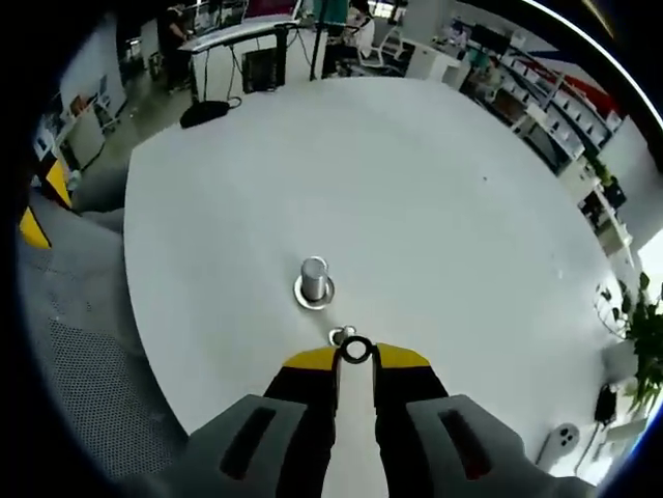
1. Which of point 402,139 and point 370,279 is at the front, depth-wise?
It's point 370,279.
2. Where along the depth axis is point 439,301, counting from the camera?
Point 439,301 sits about 8.8 inches away.
3. I need to know if point 306,189 is closer than 20 inches to the camera. Reply YES or NO.
YES.
4. Which object has the greater depth, point 426,246 or point 257,386?
That's point 426,246.
5. What's the camera's distance to point 280,106?
It's 14.7 inches away.
6. Q: distance between point 306,189 and point 370,279?
It comes to 5.5 inches.
7. Could you work out the distance between point 426,246 and point 280,106?
roughly 15.6 inches
